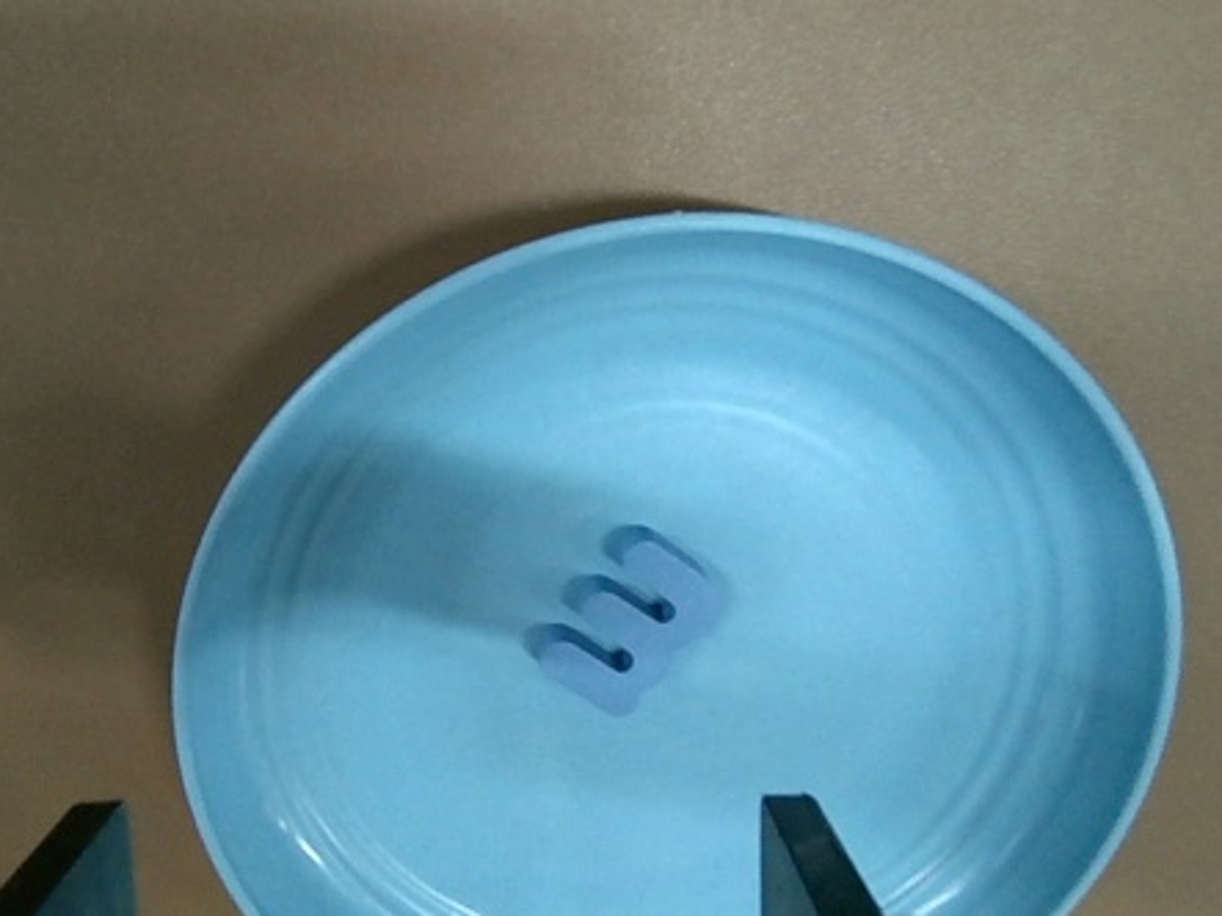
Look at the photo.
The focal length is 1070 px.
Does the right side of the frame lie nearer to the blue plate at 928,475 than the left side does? yes
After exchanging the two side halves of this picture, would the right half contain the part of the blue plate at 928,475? no
